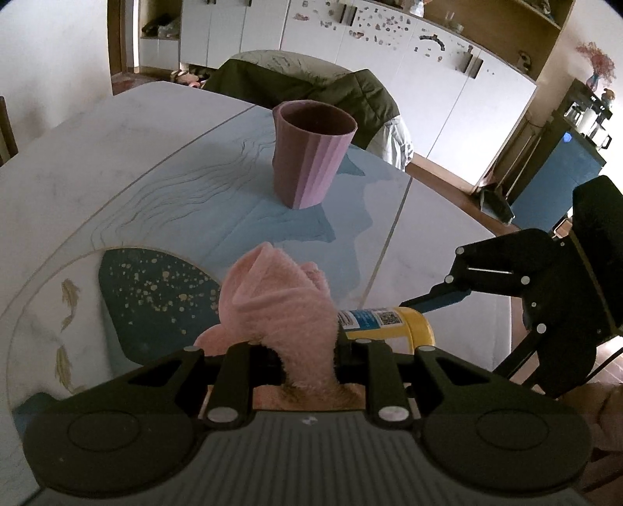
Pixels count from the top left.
The image puts the round table seen at 97,186 at a depth of 28.5 cm.
Point 73,233 lies at roughly 24.1 cm from the camera.
The dark green quilted jacket seen at 311,86 appears at a camera distance of 58.9 cm.
From the viewpoint of this photo, the lilac ribbed cup seen at 311,156 is 25.9 cm away.
The 3D distance between the lilac ribbed cup seen at 311,156 and the dark green quilted jacket seen at 311,86 comes to 44.8 cm.
The extra depth of point 497,110 over point 131,93 is 95.6 cm.
Point 454,220 is at a depth of 38.8 cm.
The direct distance between the round table seen at 97,186 and point 391,82 works out to 184.6 cm.
